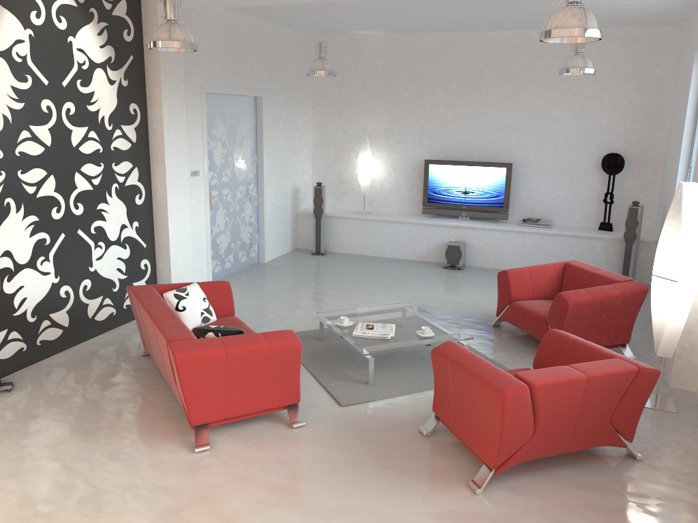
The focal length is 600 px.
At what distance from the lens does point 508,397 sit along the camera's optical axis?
135 inches

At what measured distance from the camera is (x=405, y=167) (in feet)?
32.8

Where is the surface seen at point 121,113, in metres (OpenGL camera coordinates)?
(-2.30, 1.50, -6.13)

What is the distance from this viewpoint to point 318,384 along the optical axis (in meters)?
5.12

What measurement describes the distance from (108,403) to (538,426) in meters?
3.21

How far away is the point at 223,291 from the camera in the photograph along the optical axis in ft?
18.5

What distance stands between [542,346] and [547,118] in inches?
218

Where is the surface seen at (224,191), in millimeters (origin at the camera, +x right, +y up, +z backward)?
(-1691, 959, -8218)

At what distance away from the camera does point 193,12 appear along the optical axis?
23.2 ft

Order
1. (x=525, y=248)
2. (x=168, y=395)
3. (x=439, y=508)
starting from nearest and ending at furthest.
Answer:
1. (x=439, y=508)
2. (x=168, y=395)
3. (x=525, y=248)

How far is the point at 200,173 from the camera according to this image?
7506 mm

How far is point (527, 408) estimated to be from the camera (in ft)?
11.6

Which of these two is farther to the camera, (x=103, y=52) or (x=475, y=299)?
(x=475, y=299)

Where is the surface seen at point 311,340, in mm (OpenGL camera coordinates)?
(-381, -793, -6089)

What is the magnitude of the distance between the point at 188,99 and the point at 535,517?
19.0 ft

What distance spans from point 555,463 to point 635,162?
20.3ft

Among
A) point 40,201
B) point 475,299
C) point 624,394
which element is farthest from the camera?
point 475,299

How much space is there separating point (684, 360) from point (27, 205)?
18.8 feet

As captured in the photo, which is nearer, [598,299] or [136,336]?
[598,299]

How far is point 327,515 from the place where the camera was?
11.3ft

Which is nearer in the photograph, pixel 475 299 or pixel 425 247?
pixel 475 299

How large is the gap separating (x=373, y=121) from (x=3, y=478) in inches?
304

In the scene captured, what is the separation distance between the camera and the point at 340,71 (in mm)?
10054
